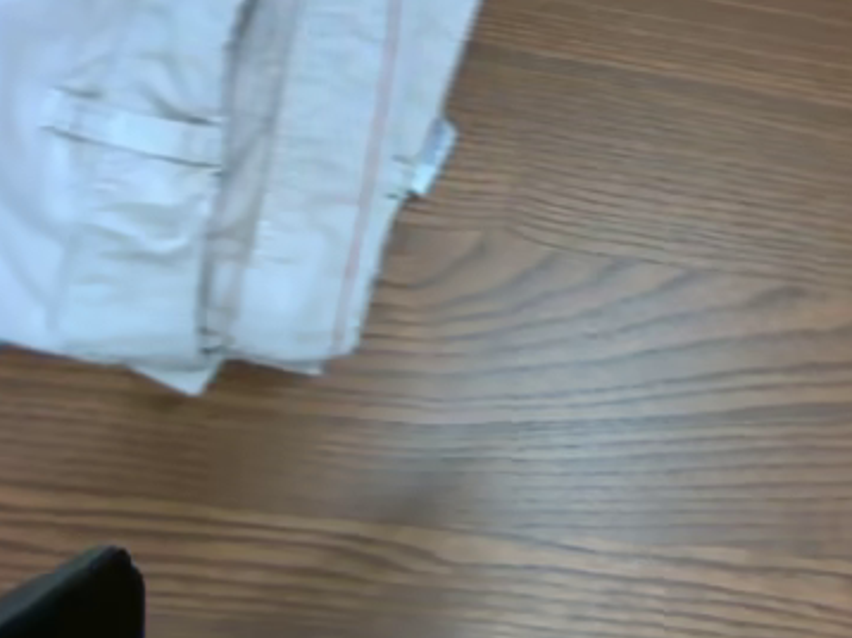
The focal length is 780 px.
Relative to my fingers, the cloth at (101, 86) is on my left.
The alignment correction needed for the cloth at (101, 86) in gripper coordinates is 0.128 m left and 0.032 m up.
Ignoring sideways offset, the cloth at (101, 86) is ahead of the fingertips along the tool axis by 0.175 m.
